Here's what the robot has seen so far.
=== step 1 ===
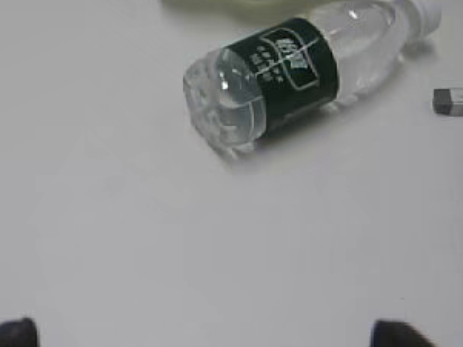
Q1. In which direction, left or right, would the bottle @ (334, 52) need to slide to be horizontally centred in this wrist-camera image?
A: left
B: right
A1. A

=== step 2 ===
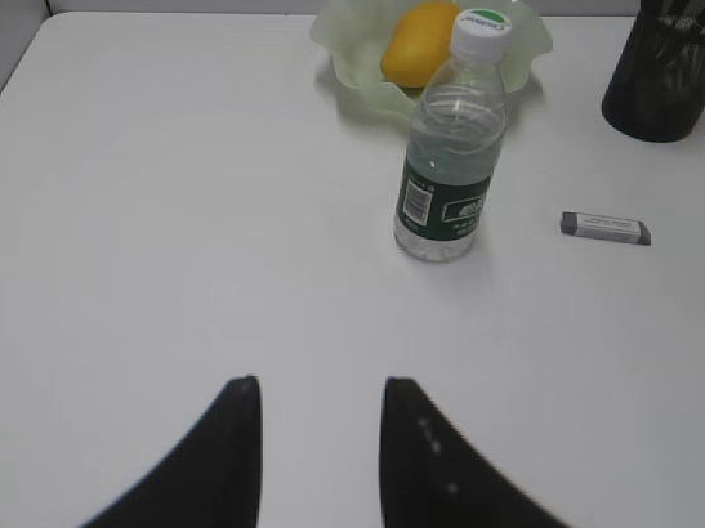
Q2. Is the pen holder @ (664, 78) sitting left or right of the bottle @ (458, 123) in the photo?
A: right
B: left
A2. A

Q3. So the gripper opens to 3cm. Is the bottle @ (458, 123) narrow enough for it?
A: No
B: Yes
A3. A

